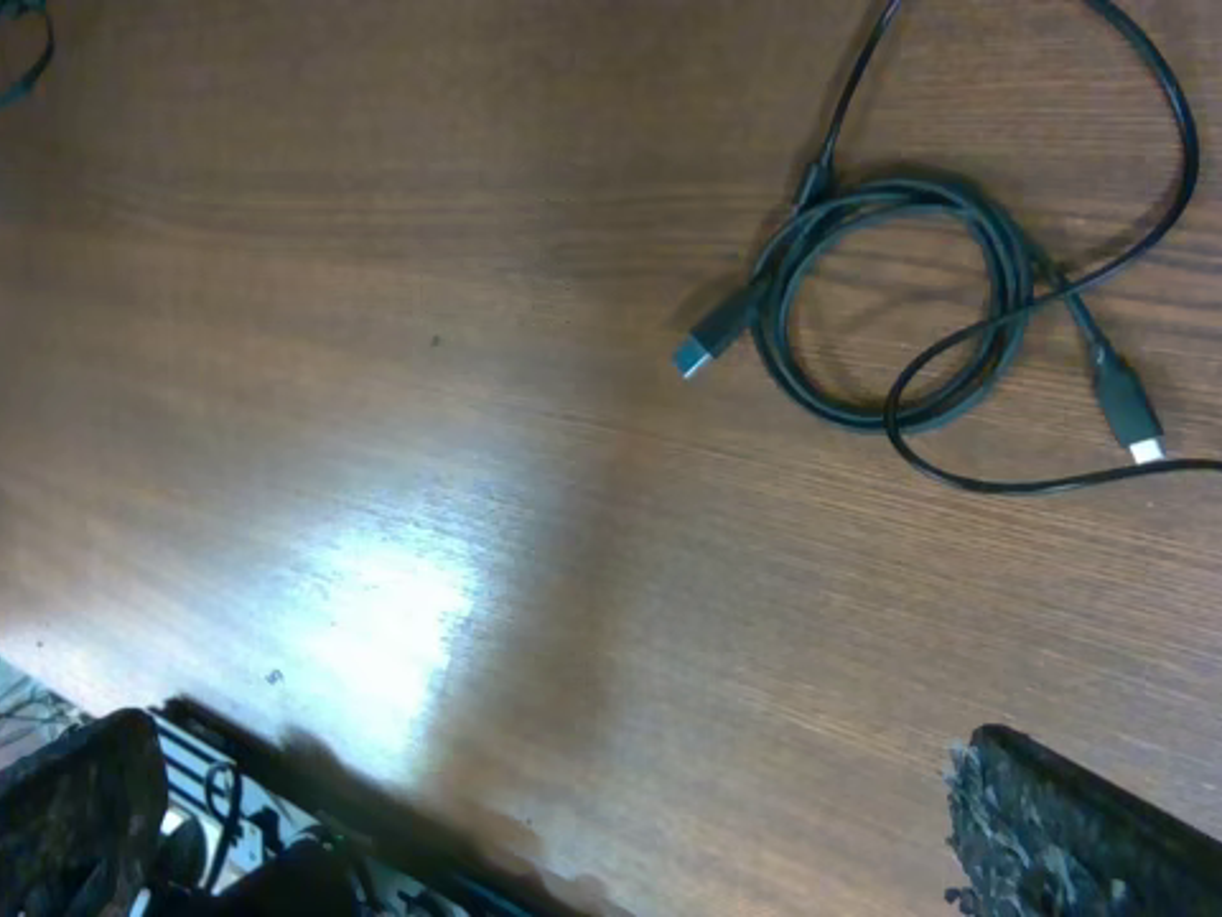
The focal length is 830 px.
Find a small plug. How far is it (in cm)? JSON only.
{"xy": [1121, 396], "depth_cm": 25.5}
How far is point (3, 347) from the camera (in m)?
0.640
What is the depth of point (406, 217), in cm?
40.5
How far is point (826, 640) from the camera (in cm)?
32.5
